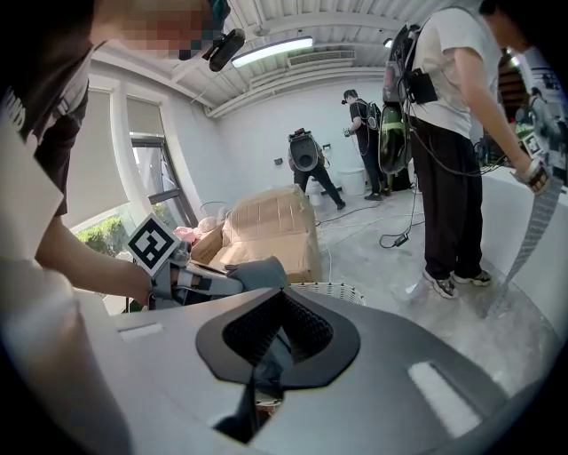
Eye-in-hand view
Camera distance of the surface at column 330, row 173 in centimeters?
About 279 centimetres from the camera.
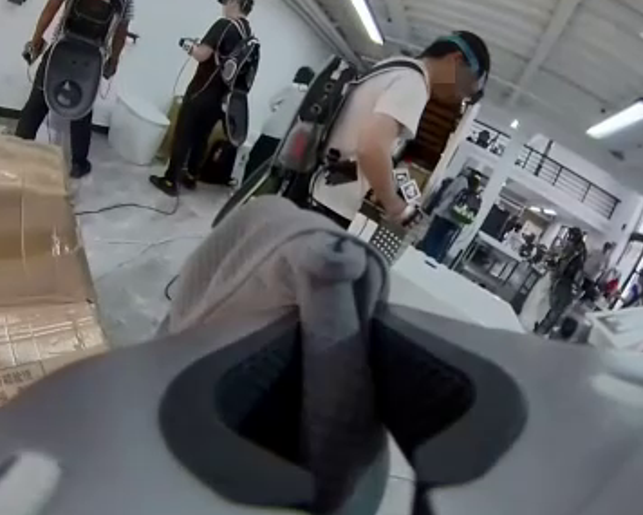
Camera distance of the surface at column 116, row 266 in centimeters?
About 124 centimetres from the camera.
